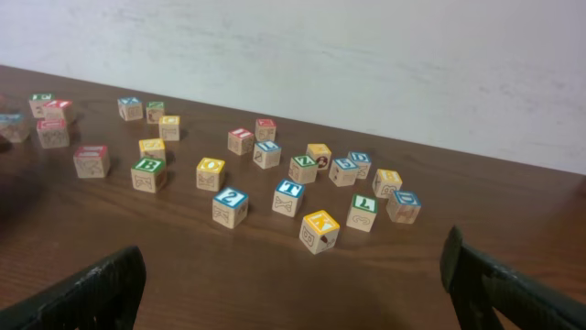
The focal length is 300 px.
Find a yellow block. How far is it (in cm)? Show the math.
Position in the image: (211, 165)
Edges: (199, 163), (222, 167)
Span in pixels = √((222 − 199)² + (167 − 163)²) = 23 px
Actual span ≈ 3.0 cm
Distance from the camera = focal length × actual span ÷ span in pixels = 300 × 3.0 ÷ 23 = 39.1 cm
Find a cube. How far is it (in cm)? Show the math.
Position in the image: (287, 197)
Edges: (282, 212), (293, 182)
Span in pixels = √((293 − 282)² + (212 − 182)²) = 32 px
Actual span ≈ 3.9 cm
Distance from the camera = focal length × actual span ÷ span in pixels = 300 × 3.9 ÷ 32 = 36.6 cm
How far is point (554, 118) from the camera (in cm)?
54.7
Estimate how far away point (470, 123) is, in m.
0.570
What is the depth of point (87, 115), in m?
0.506
